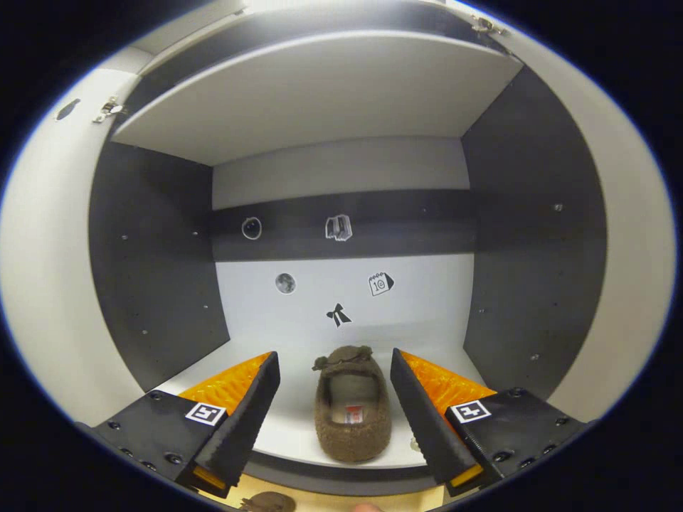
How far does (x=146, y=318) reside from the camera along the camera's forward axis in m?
0.244

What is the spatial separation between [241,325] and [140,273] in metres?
0.264

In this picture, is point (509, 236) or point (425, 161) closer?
point (509, 236)

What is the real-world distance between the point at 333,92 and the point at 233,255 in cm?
38.5

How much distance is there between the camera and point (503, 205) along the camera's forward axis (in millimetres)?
233

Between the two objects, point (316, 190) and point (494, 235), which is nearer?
point (494, 235)

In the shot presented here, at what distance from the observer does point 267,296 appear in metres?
0.430

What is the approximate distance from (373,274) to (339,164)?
22.9 centimetres

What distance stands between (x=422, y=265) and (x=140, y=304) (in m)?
0.468

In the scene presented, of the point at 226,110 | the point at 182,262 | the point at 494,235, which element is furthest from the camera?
the point at 182,262

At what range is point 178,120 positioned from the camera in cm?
19.7

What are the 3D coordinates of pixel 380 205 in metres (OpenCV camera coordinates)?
(0.067, -0.098, 0.374)

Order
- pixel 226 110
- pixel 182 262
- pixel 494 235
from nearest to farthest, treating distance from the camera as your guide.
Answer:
pixel 226 110 < pixel 494 235 < pixel 182 262

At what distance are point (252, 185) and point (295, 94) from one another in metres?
0.248

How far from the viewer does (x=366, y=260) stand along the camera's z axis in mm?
388

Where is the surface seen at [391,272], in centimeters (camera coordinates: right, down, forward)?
(8.6, 3.2, 38.2)

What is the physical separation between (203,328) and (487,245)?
54.1cm

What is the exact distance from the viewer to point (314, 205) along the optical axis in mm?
395

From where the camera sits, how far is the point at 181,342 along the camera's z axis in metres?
0.311

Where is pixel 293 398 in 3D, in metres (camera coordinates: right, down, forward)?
(-0.069, 0.239, 0.270)

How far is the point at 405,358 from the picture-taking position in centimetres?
13.1

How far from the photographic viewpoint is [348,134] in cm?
34.7

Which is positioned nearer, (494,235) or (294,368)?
(494,235)
